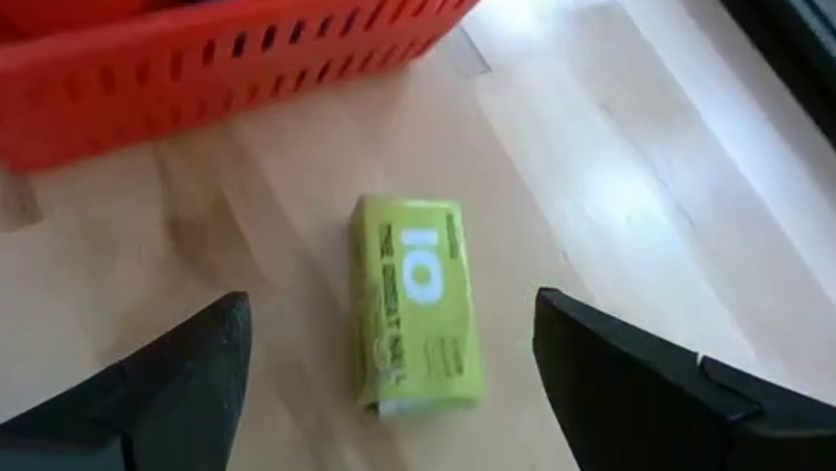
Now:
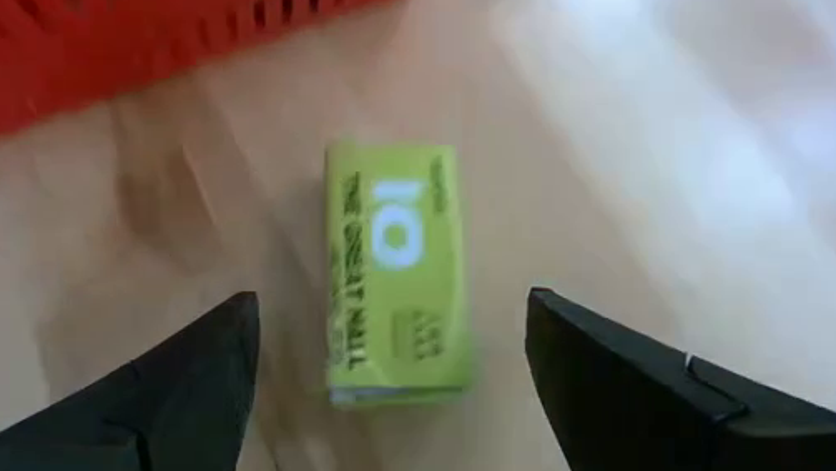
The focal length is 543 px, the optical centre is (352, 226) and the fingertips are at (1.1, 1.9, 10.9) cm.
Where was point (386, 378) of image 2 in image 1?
[422, 392]
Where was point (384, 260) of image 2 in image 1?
[414, 296]
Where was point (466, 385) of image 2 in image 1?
[479, 398]
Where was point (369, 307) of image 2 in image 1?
[405, 334]
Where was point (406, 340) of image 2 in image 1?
[436, 361]
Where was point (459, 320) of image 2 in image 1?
[474, 345]
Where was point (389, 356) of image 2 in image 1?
[425, 375]
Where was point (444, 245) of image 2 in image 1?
[460, 285]
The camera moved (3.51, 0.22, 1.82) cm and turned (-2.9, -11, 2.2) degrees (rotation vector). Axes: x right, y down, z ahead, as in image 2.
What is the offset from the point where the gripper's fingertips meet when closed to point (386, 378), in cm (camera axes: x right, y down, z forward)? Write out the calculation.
In image 1: (422, 392)
Lens distortion: small
Without the rotation = (422, 392) rotated by (2.9, 11, -2.2) degrees = (536, 364)
Shift in x = 536 - 386 = 150 px
Pixels from centre = 536 - 352 = 184 px
Depth = (focal length · move right - pixels from centre · move ahead) / shift = (543 · 3.51 - 184 · 1.82) / 150 = (1905.93 - 334.88) / 150 = 1571.05 / 150 = 10.5 cm
Right of the camera = (x - centre x) · depth / focal length = (386 - 352) · 10.5 / 543 = 0.7 cm
Down from the camera = (y - centre y) · depth / focal length = (378 - 226) · 10.5 / 543 = 2.9 cm
From the fingertips = (right, down, depth) - fingertips = (0.7, 2.9, 10.5) - (1.1, 1.9, 10.9) = (-0.4, 1.0, -0.4) cm
Would closing now pinch that exact spot? yes
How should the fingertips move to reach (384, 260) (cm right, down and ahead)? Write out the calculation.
In image 1: (414, 296)
Lens distortion: small
Without the rotation = (414, 296) rotated by (2.9, 11, -2.2) degrees = (525, 266)
Shift in x = 525 - 384 = 141 px
Pixels from centre = 525 - 352 = 173 px
Depth = (focal length · move right - pixels from centre · move ahead) / shift = (543 · 3.51 - 173 · 1.82) / 141 = (1905.93 - 314.86) / 141 = 1591.07 / 141 = 11.3 cm
Right of the camera = (x - centre x) · depth / focal length = (384 - 352) · 11.3 / 543 = 0.7 cm
Down from the camera = (y - centre y) · depth / focal length = (260 - 226) · 11.3 / 543 = 0.7 cm
From the fingertips = (right, down, depth) - fingertips = (0.7, 0.7, 11.3) - (1.1, 1.9, 10.9) = (-0.4, -1.2, 0.4) cm
Would closing now pinch that exact spot? maybe
